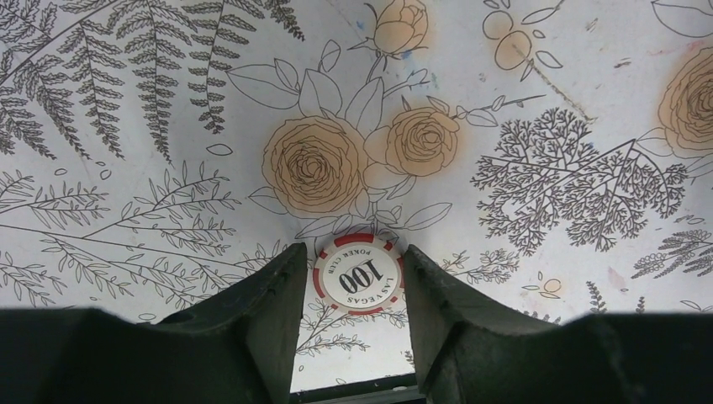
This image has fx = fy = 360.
Q: Please estimate the fingertips' distance from the chip. Measure in mm. Tell me briefly.
A: Estimated at 13 mm.
